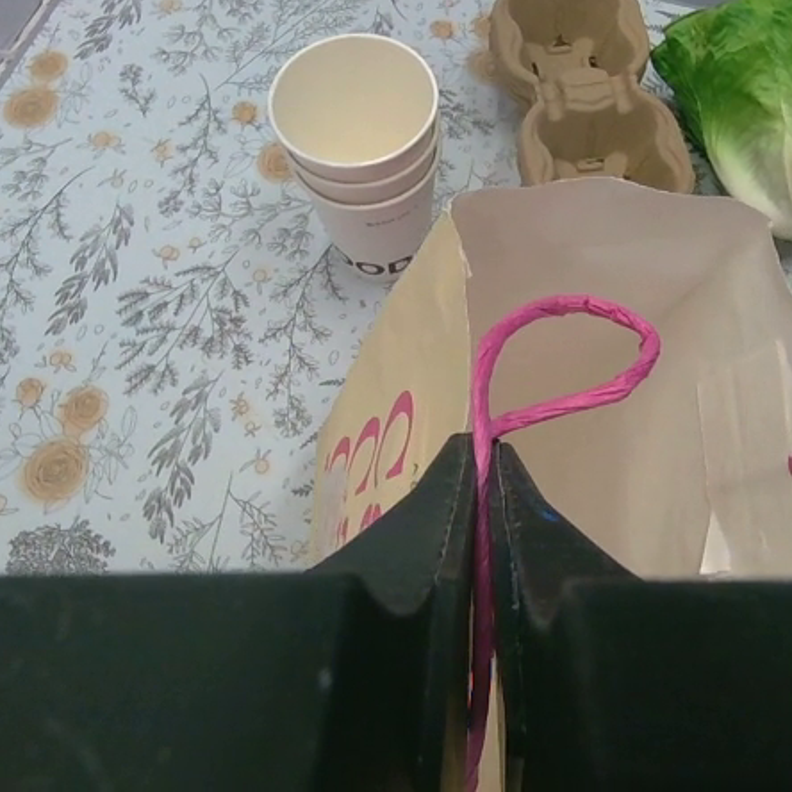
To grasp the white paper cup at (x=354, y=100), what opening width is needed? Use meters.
0.087

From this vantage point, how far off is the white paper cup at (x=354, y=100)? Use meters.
0.382

